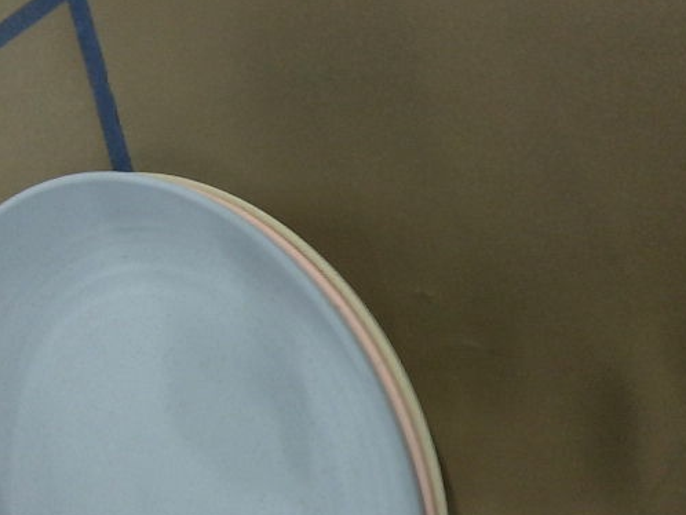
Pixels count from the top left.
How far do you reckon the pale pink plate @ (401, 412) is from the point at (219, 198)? 3.3 inches
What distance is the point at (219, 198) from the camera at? 7.6 inches
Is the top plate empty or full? The top plate is empty.
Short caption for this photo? Stacked plates on a brown surface
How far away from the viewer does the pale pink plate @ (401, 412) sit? 6.8 inches
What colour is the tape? The tape is blue.
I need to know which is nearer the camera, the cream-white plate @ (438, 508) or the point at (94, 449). the cream-white plate @ (438, 508)
